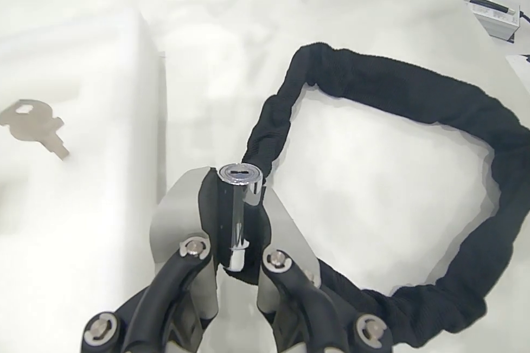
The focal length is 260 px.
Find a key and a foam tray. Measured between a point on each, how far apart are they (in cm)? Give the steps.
Key: at (33, 126), depth: about 13.6 cm
Foam tray: at (86, 261), depth: about 13.8 cm
Offset in the image plane: about 7.9 cm
Depth offset = 13.8 - 13.6 = 0.2 cm
Distance = sqrt(offset in the image plane^2 + depth offset^2) = sqrt(7.9^2 + 0.2^2) = 7.9 cm
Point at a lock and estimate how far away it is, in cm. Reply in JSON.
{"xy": [235, 224], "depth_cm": 10.6}
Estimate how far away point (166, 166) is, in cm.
19.5
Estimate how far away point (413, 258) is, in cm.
15.5
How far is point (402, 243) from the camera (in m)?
0.16
